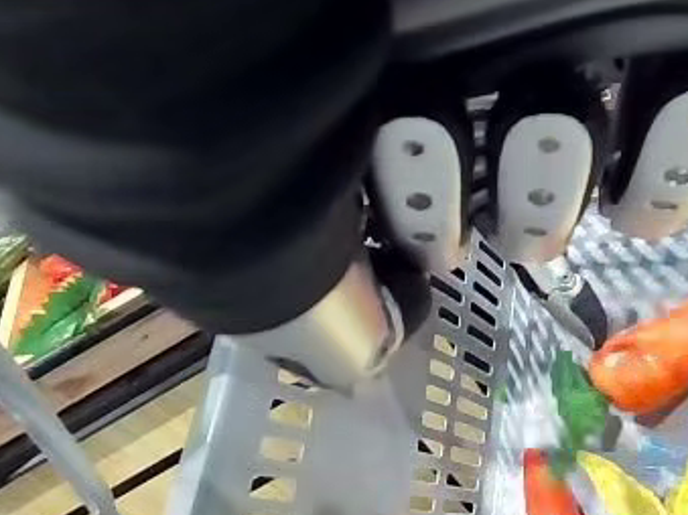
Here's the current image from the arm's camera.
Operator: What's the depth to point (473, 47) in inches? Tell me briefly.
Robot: Looks like 2.7 inches.
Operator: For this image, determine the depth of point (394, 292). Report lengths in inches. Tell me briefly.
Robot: I'd say 4.1 inches.
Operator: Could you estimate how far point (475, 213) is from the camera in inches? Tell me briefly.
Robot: Depth: 3.8 inches.
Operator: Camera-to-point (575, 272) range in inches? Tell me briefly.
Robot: Approximately 12.8 inches.
